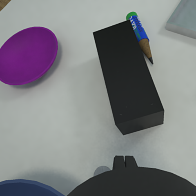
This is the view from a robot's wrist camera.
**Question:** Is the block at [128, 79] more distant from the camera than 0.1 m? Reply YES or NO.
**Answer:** YES.

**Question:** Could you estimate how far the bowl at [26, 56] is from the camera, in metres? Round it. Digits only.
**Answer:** 0.34

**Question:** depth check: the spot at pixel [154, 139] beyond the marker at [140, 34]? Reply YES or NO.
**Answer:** NO.

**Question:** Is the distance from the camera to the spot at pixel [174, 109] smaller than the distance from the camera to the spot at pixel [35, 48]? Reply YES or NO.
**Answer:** YES.

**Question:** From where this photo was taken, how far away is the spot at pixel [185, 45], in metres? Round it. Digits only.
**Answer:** 0.27

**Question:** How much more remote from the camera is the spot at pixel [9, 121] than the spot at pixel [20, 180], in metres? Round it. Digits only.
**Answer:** 0.11

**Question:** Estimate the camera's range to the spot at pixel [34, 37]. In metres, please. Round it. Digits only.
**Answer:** 0.35

